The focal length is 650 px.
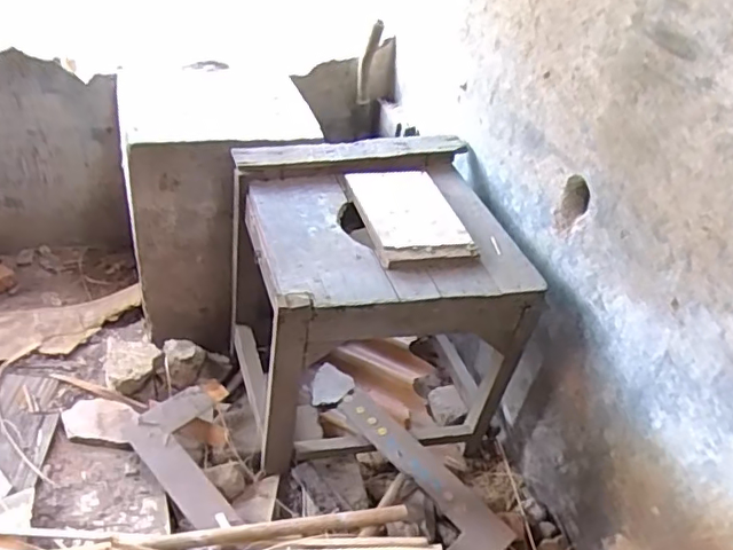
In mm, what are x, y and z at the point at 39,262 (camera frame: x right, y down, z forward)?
(-764, -28, 1492)

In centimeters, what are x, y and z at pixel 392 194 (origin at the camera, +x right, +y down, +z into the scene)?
(4.3, -13.7, 111.1)

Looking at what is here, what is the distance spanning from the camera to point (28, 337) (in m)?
1.298

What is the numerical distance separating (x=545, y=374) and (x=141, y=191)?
79.3 cm

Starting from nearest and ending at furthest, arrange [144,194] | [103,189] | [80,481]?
1. [80,481]
2. [144,194]
3. [103,189]

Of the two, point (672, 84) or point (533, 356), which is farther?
point (533, 356)

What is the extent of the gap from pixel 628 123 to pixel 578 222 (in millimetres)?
173

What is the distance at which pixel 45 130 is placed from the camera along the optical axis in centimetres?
140.2

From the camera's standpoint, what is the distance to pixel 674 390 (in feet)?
2.813

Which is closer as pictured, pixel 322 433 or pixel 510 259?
pixel 510 259

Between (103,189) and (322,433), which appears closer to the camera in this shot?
(322,433)

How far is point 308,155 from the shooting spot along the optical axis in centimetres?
117.6

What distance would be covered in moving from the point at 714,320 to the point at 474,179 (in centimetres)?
57.6

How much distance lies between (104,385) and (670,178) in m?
1.027

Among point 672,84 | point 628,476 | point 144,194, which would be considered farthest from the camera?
point 144,194

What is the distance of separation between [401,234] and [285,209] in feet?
0.670

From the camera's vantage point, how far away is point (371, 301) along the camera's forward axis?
0.922m

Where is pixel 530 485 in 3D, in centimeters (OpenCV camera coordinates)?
(29.7, 38.0, 117.5)

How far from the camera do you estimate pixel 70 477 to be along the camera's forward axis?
42.30 inches

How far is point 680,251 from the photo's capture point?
830mm

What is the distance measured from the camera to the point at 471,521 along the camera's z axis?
1079 mm

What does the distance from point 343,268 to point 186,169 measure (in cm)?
37.4

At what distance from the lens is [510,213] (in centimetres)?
117.1
